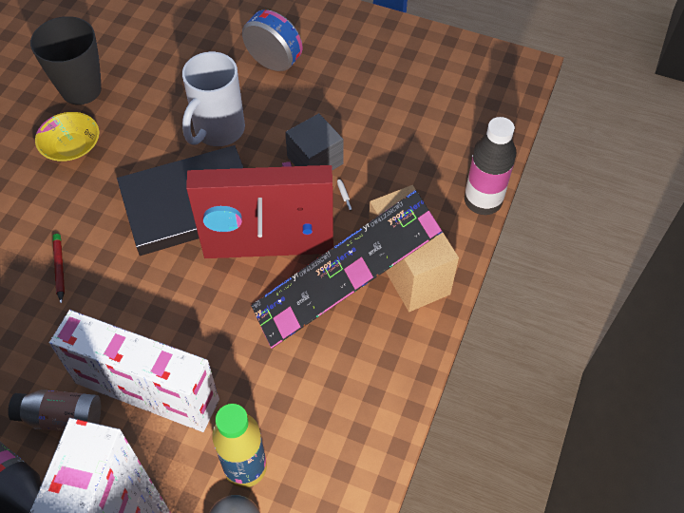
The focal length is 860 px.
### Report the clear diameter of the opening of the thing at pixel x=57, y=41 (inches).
Around 3 inches

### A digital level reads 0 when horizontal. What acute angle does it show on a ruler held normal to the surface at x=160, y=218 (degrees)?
Around 90°

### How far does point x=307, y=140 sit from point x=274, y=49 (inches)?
Around 7 inches

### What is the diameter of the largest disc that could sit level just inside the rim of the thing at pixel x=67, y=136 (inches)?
Around 3 inches

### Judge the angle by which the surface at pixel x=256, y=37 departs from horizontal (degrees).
Around 90°

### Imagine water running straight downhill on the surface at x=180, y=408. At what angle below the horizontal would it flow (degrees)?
Around 90°

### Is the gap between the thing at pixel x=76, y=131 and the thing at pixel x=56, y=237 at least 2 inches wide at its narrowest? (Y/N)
Y

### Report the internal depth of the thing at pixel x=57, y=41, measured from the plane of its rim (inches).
Around 4 inches

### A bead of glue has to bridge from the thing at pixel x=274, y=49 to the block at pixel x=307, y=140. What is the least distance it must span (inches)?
Around 5 inches

